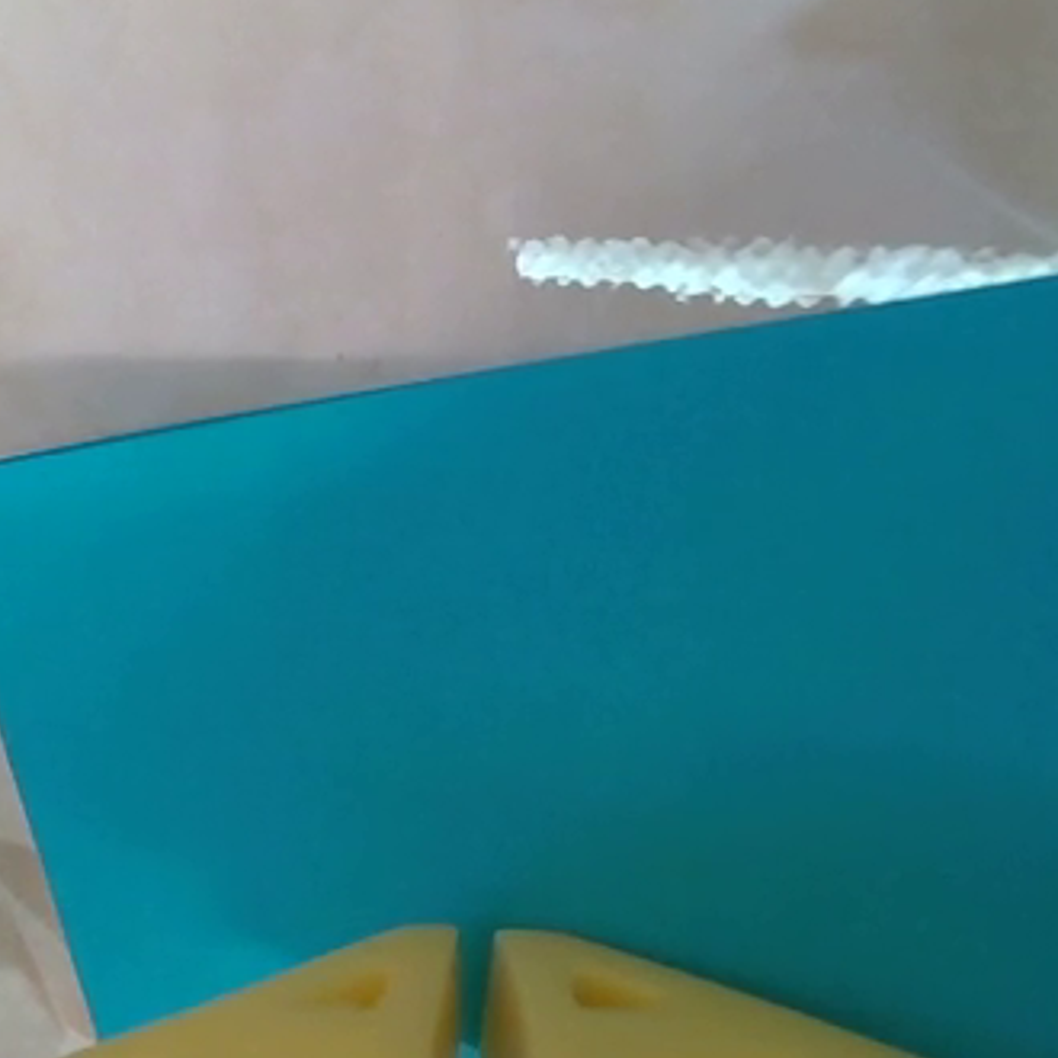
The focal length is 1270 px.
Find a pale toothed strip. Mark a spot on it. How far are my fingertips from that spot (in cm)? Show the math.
Where the fingertips would meet: pixel (490, 983), depth: about 9.3 cm
Pale toothed strip: pixel (803, 274), depth: about 6.9 cm
Ahead = object depth - fingertip depth = 6.9 - 9.3 = -2.4 cm
Right of the fingertips: about 1.7 cm
Down from the fingertips: about -4.8 cm
Straight-line distance = sqrt(ahead^2 + right^2 + down^2) = sqrt((-2.4)^2 + 1.7^2 + (-4.8)^2) = 5.6 cm
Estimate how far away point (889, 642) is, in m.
0.071
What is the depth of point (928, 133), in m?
0.064
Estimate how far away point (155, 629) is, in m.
0.106
